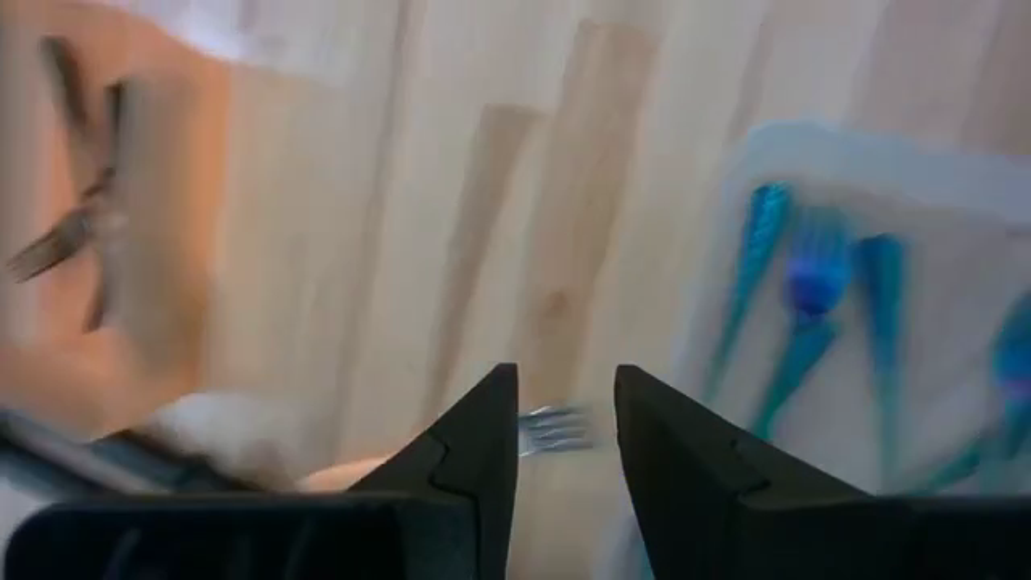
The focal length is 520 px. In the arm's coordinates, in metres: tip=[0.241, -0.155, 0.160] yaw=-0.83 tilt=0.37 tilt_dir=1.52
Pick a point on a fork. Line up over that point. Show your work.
Fork: at (822, 240)
Spot straight below the gripper: (628, 303)
Offset right in the picture ~ 0.089 m
Offset up in the picture ~ 0.032 m
Picture right, in the arm's axes = (cos(yaw), sin(yaw)) = (cos(-0.83), sin(-0.83)) = (0.675, -0.738)
Picture up, in the arm's axes = (-sin(yaw), cos(yaw)) = (0.738, 0.675)
Move = offset right * picture right + offset up * picture up = 0.089 * (0.675, -0.738) + 0.032 * (0.738, 0.675) = (0.084, -0.044) m
Goal = tip + move = (0.241, -0.155) + (0.084, -0.044) = (0.325, -0.199) m
Distance to move = sqrt(0.084**2 + (-0.044)**2) = 0.095 m
Lined up before moving (within 0.02 m)? 0.095 >= 0.02, so no
